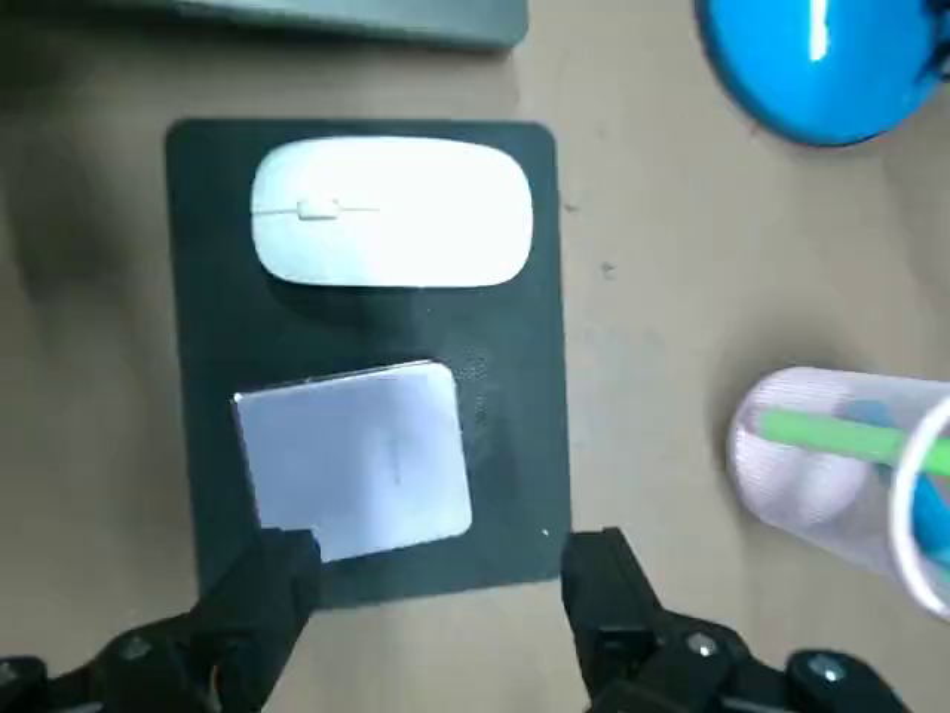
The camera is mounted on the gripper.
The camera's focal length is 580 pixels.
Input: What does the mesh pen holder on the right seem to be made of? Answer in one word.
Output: Metal
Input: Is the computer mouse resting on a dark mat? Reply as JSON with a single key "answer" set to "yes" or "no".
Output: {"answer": "yes"}
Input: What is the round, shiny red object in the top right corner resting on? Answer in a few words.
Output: It's blue, not red; a tabletop.
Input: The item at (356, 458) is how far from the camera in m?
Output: 0.24 meters.
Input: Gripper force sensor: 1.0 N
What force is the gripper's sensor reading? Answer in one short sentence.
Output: The gripper's force sensor reads 1.0 N.
